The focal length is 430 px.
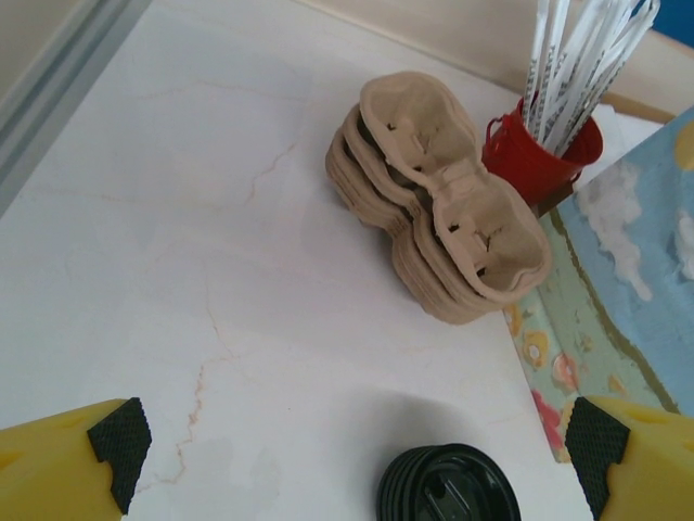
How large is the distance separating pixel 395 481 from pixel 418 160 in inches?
10.80

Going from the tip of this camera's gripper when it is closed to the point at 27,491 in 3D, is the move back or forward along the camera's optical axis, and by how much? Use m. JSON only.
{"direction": "back", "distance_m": 0.031}

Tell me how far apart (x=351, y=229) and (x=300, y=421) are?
189mm

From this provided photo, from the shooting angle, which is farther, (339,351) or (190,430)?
(339,351)

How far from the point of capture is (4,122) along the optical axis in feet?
1.292

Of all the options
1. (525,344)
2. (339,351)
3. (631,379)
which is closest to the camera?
(631,379)

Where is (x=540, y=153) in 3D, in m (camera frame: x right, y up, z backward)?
(0.181, 0.100, -0.398)

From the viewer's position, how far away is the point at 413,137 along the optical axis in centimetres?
40.5

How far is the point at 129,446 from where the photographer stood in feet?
0.290

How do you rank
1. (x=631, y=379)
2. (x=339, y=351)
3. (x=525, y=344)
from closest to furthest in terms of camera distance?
(x=631, y=379) < (x=339, y=351) < (x=525, y=344)

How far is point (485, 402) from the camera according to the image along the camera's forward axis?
1.312 ft

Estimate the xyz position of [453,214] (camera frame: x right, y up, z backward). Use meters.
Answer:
(0.093, 0.040, -0.375)

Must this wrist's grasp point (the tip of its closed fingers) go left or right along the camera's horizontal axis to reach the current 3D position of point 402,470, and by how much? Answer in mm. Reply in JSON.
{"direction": "right", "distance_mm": 40}

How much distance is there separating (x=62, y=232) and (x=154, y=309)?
10.2 cm

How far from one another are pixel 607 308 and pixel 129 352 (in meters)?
0.369

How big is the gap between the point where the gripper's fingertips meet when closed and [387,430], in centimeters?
29.4

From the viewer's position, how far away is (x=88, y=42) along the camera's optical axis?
0.451m

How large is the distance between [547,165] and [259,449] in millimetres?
360

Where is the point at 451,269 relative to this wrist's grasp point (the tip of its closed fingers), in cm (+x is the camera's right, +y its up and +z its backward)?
(8.0, 2.7, -24.1)

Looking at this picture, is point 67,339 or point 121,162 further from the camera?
point 121,162

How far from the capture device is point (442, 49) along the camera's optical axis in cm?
59.2

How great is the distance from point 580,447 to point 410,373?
0.308 metres

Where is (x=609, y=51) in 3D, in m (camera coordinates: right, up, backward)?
(0.241, 0.191, -0.387)

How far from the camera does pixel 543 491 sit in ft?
1.250

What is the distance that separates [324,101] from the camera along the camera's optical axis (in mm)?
493

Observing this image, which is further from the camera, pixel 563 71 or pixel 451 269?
pixel 563 71

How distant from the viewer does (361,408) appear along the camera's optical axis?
36.6cm
